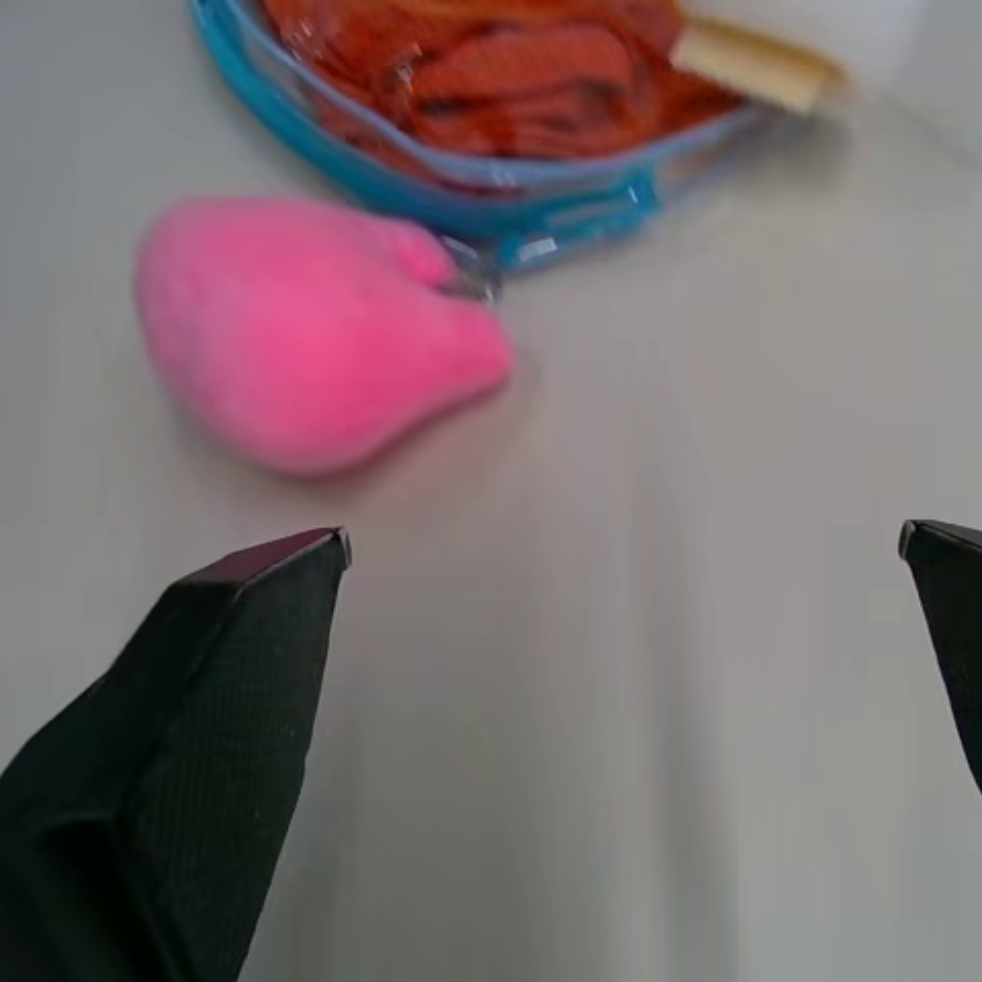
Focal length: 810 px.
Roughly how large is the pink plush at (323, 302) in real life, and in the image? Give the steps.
Physical span ≈ 8.4 cm
Edge pixels: (168, 387), (436, 241)
Span in the image = √((436 - 168)² + (387 - 241)²) = 305 px
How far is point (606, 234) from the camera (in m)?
0.30
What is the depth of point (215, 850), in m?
0.07
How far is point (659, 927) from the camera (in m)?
0.19
